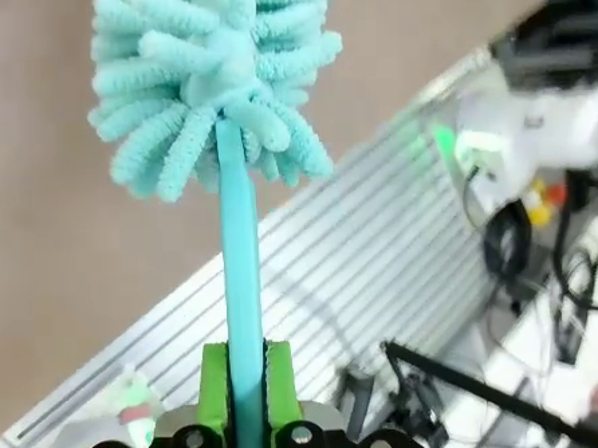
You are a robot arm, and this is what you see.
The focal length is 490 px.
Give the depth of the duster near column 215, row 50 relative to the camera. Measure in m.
Roughly 0.118 metres.
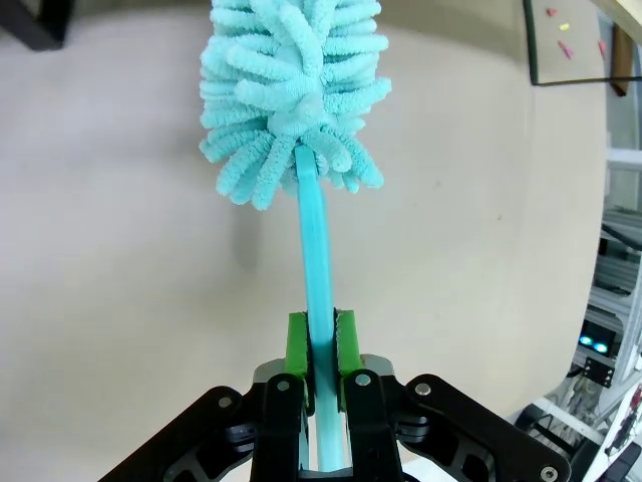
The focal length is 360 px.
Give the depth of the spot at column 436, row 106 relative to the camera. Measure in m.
Roughly 0.258 metres.
